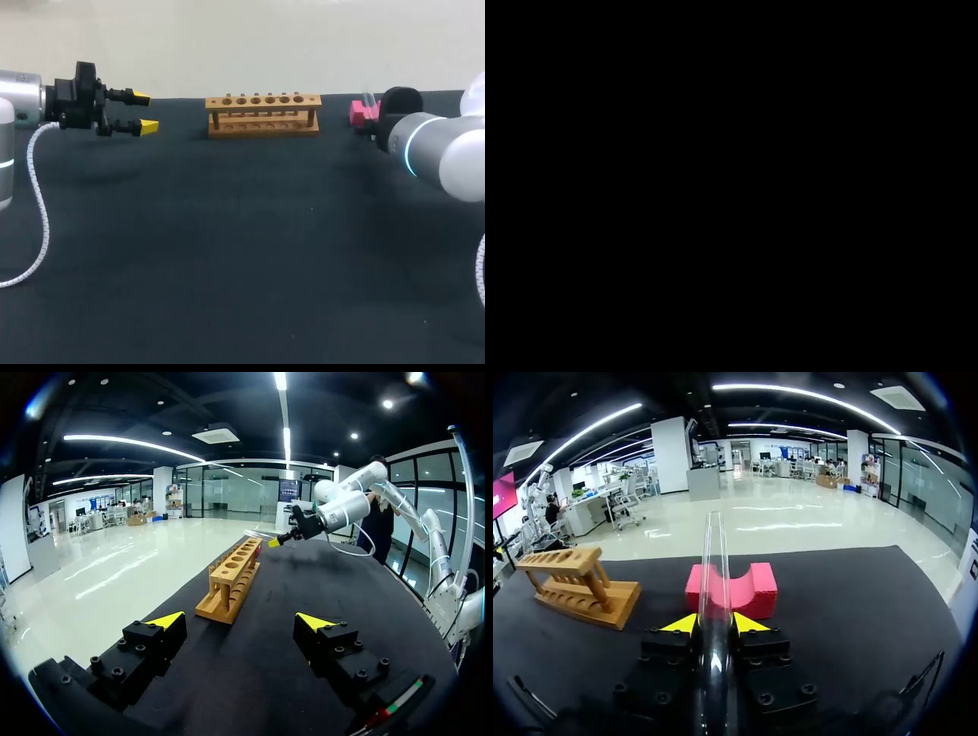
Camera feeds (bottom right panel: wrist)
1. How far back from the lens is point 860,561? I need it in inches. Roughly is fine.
9
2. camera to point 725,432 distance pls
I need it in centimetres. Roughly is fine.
474
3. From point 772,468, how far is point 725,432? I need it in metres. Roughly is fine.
2.07
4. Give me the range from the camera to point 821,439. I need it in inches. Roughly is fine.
194
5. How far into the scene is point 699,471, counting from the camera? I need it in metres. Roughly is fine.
3.23
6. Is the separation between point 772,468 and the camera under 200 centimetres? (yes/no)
No.
